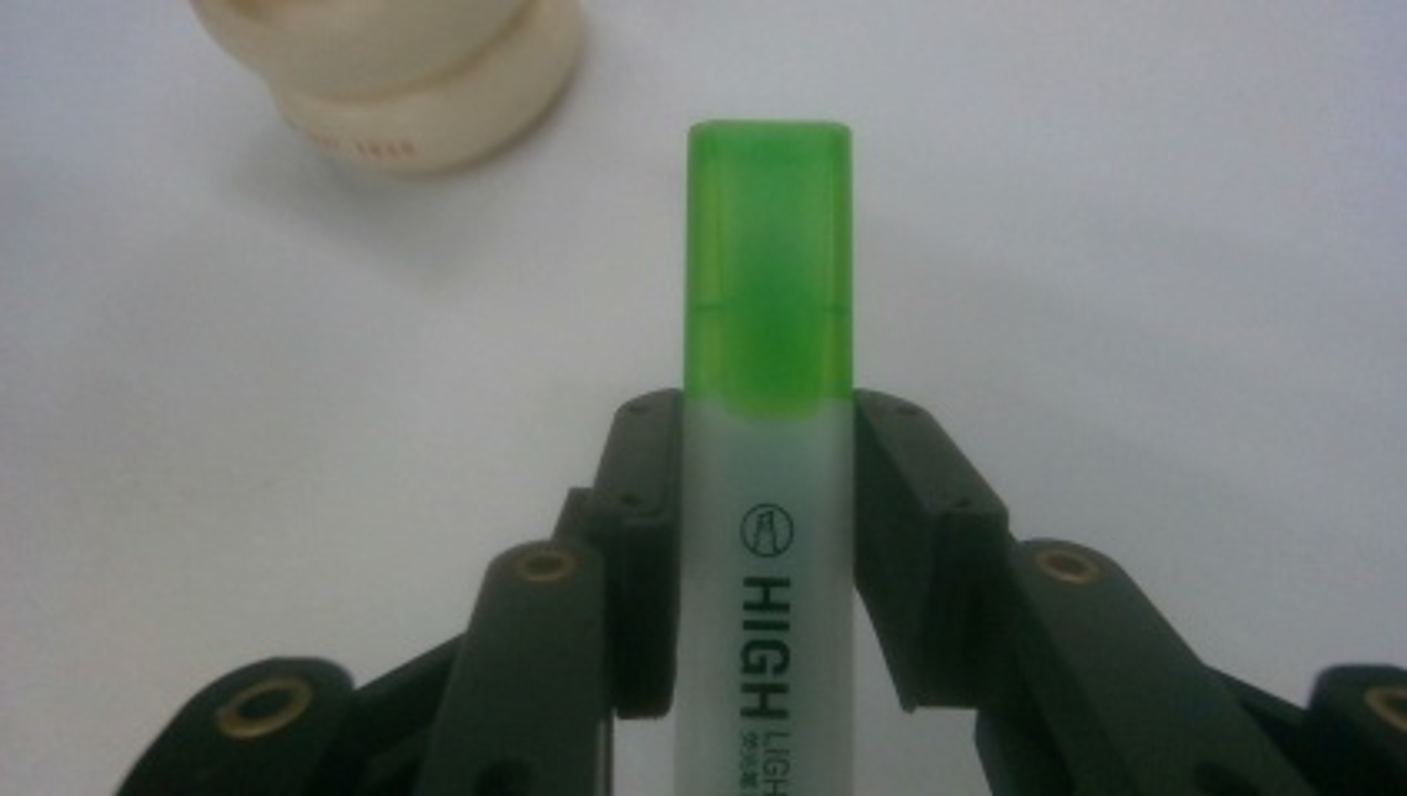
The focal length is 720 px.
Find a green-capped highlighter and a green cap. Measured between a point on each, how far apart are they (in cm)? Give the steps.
Green-capped highlighter: pixel (764, 708), depth ~ 7.9 cm
Green cap: pixel (768, 167), depth ~ 8.0 cm
Difference in the image plane ~ 6.0 cm
Depth difference = 8.0 - 7.9 = 0.1 cm
Distance = sqrt(difference in the image plane**2 + depth difference**2) = sqrt(6.0**2 + 0.1**2) = 6.0 cm
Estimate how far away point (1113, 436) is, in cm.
17.0
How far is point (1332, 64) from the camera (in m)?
0.204
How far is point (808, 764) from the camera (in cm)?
7.8
